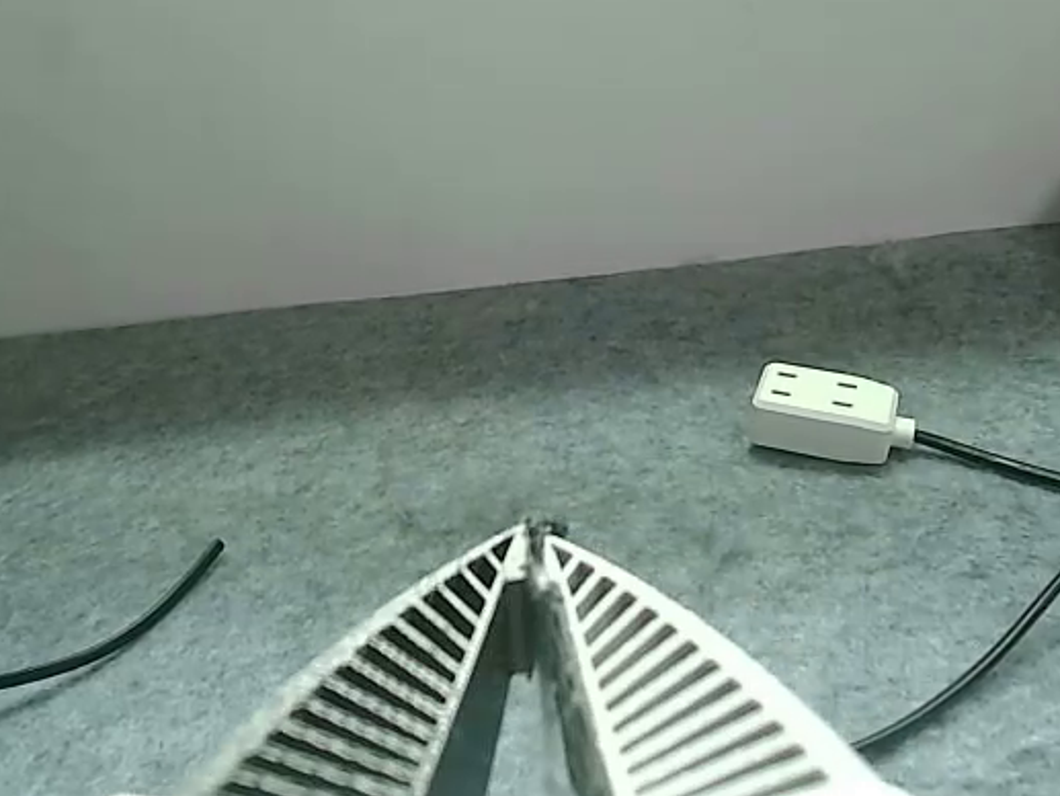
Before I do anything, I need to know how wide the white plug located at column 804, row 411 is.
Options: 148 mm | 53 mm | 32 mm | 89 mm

32 mm

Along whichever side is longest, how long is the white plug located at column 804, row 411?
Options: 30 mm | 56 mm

56 mm

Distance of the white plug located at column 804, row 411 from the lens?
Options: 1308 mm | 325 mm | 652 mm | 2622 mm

325 mm

